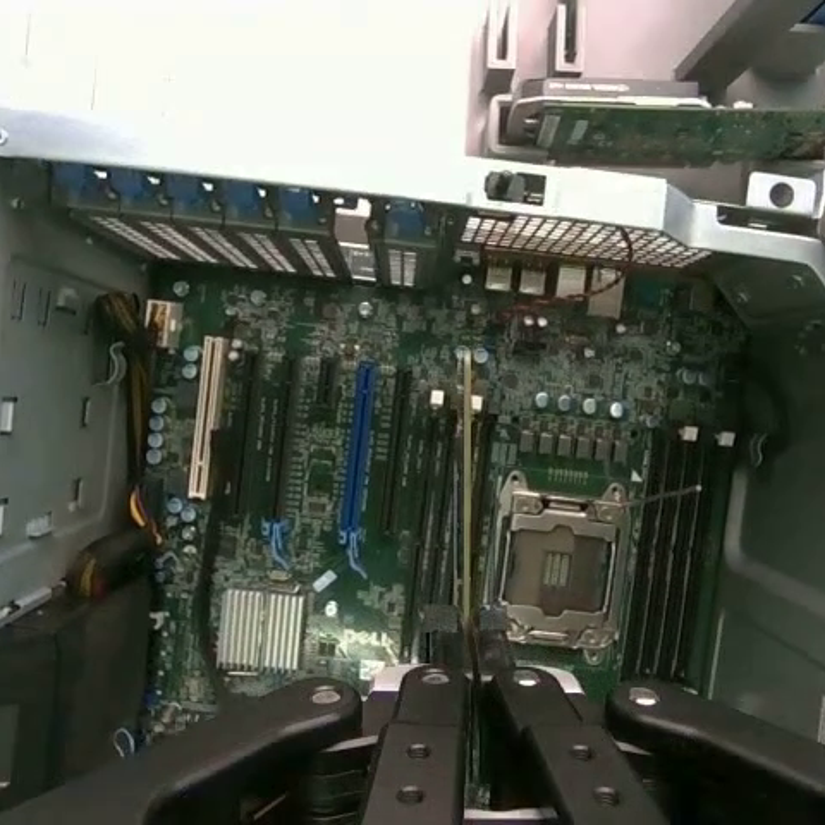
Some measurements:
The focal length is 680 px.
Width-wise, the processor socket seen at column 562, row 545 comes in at 6.8 cm.
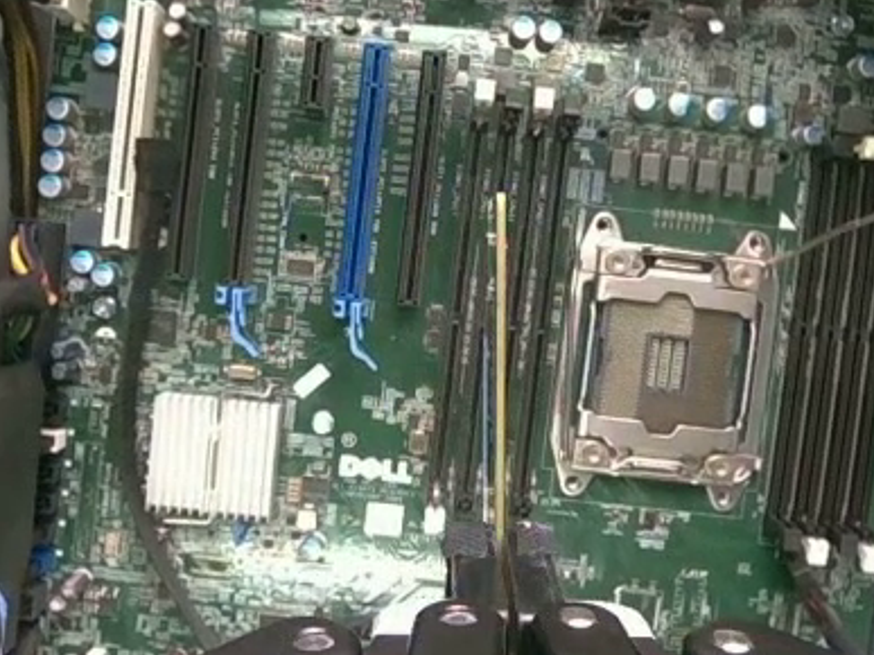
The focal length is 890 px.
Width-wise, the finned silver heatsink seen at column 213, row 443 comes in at 4.5 cm.
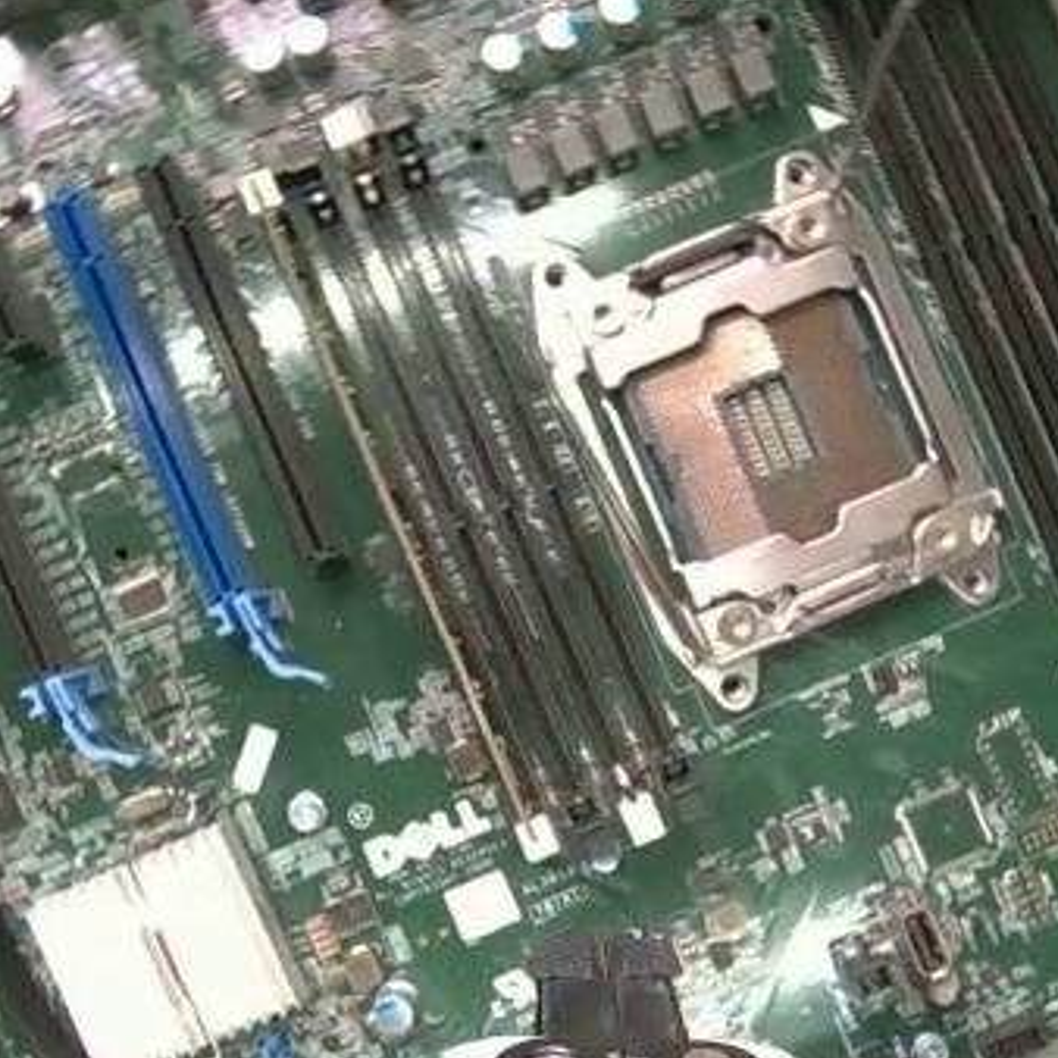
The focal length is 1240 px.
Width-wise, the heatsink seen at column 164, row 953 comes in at 4.6 cm.
